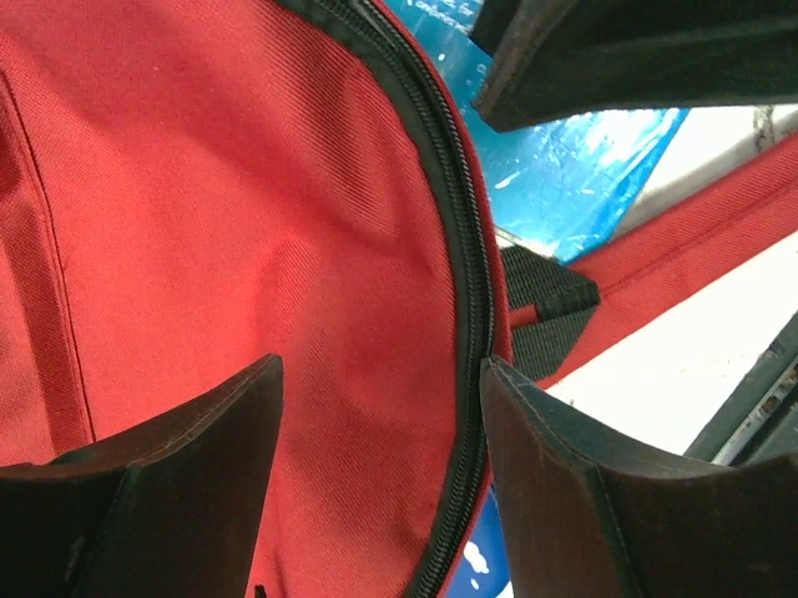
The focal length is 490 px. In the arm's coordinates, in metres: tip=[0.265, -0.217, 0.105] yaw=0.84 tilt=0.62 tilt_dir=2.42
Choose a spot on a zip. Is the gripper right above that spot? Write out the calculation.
Zip: pixel (367, 21)
Going straight down, the gripper lands at: (384, 344)
Error right in the picture ≈ -0.003 m
Error up in the picture ≈ 0.096 m
Picture right, in the arm's axes = (cos(yaw), sin(yaw)) = (cos(0.84), sin(0.84)) = (0.667, 0.745)
Picture up, in the arm's axes = (-sin(yaw), cos(yaw)) = (-0.745, 0.667)
Move = error right × picture right + error up × picture up = -0.003 × (0.667, 0.745) + 0.096 × (-0.745, 0.667) = (-0.074, 0.062) m
Target = tip + move = (0.265, -0.217) + (-0.074, 0.062) = (0.191, -0.155) m
Distance to move = √((-0.074)² + 0.062²) = 0.097 m
Lined up (within 0.02 m)? 0.097 ≥ 0.02, so no
